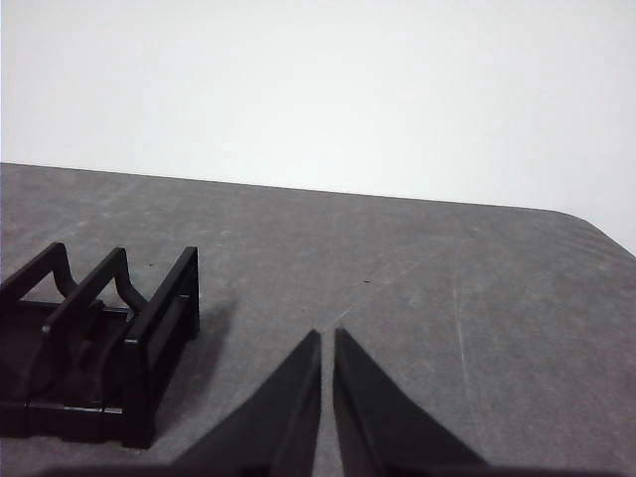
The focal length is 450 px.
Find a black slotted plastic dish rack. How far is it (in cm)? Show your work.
Position in the image: (97, 393)
Edge pixels: (94, 440), (101, 263)
Size in the image = √((101 − 94)² + (440 − 263)²) = 177 px
True size ≈ 11.1 cm
Distance from the camera = focal length × true size / size in the image = 450 × 11.1 / 177 = 28.2 cm
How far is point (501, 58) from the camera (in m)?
0.655
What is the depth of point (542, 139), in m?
0.701
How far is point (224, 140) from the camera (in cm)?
70.9
